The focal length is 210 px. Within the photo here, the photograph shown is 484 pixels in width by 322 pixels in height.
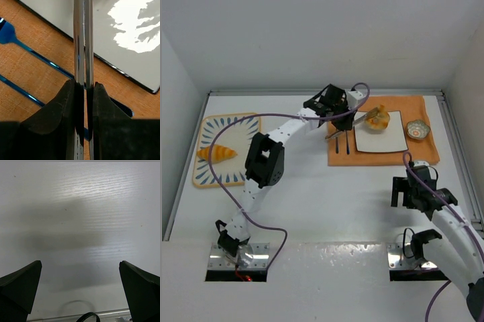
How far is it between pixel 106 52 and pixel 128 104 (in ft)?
0.213

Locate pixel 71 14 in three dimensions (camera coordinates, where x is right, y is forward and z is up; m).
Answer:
(-0.008, 0.205, 0.065)

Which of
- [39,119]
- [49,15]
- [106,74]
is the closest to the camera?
[39,119]

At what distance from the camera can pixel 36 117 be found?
0.087 meters

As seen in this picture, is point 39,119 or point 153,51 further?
point 153,51

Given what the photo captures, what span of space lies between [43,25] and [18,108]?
0.091 meters

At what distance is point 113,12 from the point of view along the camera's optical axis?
0.206 m

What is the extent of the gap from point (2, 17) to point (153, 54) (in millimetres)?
162

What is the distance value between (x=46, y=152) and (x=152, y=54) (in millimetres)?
183

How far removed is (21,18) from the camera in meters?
0.215

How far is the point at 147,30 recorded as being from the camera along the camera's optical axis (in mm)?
210

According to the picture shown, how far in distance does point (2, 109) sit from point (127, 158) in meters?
0.212

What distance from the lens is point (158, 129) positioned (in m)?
0.033

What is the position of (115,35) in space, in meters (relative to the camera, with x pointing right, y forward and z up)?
(0.037, 0.209, 0.046)

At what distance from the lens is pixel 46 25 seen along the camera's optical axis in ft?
0.710

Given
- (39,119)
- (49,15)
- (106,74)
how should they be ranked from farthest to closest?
(106,74), (49,15), (39,119)

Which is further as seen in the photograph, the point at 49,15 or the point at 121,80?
the point at 121,80

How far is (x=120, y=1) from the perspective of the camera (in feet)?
0.674

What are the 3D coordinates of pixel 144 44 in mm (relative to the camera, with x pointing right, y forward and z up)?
(68, 212, 37)

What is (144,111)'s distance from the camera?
233mm

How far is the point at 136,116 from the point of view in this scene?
0.766 ft

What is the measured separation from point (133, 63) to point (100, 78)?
3.9 centimetres

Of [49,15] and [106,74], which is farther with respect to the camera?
[106,74]
